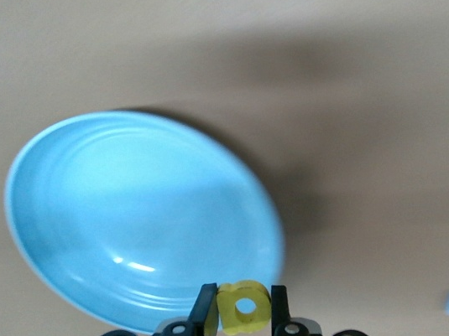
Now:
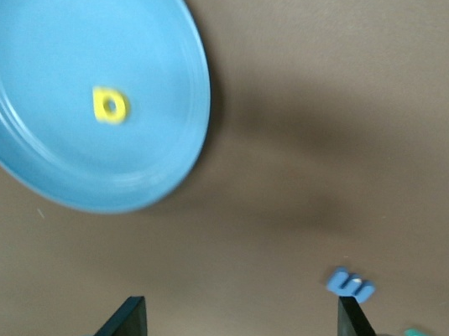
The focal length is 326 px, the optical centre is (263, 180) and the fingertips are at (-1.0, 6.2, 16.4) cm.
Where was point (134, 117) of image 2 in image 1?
[219, 234]
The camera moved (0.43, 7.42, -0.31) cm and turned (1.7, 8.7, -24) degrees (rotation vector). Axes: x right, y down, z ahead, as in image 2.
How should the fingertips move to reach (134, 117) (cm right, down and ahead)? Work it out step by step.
In image 1: (219, 234)
Lens distortion: small
With the camera's turn undone = (219, 234) rotated by (-1.7, -8.7, 24) degrees = (147, 212)
Parallax in y = 212 − 117 = 95 px
Pixels from centre = 212 − 180 = 32 px
Depth = (focal length × move down − pixels from centre × move ahead) / parallax = (326 × 7.42 − 32 × (-0.31)) / 95 = (2418.92 − (-9.92)) / 95 = 2428.84 / 95 = 25.6 cm
Right of the camera = (x − centre x) × depth / focal length = (134 − 263) × 25.6 / 326 = -10.1 cm
Down from the camera = (y − centre y) × depth / focal length = (117 − 180) × 25.6 / 326 = -4.9 cm
Offset = (right, down, depth) − fingertips = (-10.1, -4.9, 25.6) − (-1.0, 6.2, 16.4) = (-9.1, -11.1, 9.2) cm
If I closed now, would that point be between the fingertips? no
